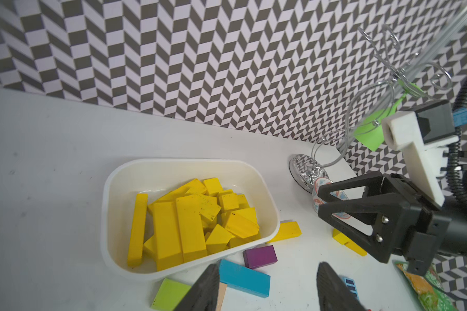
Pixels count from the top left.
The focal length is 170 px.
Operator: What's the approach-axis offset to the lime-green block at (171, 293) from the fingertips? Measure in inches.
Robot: Looks like 2.8 in.
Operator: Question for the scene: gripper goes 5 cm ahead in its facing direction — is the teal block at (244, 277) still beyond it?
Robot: Yes
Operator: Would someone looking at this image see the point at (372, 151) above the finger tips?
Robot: Yes.
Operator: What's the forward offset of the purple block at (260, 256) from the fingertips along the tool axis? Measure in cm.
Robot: That'd be 15.3 cm.
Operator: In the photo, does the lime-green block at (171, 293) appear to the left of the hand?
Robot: Yes
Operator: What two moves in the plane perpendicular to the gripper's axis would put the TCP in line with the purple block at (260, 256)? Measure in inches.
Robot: Shift 0.1 in right and 7.6 in down.
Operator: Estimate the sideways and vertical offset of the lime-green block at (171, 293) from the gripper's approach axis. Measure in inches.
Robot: You'd move 4.6 in left and 6.1 in down.
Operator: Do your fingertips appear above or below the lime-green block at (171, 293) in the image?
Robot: In the image, the fingertips are above the lime-green block at (171, 293).
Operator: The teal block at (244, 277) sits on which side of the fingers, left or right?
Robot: From what I can see, left.
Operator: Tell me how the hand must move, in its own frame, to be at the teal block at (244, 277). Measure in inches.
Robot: Go 0.9 in left, 7.5 in down and 4.5 in forward.
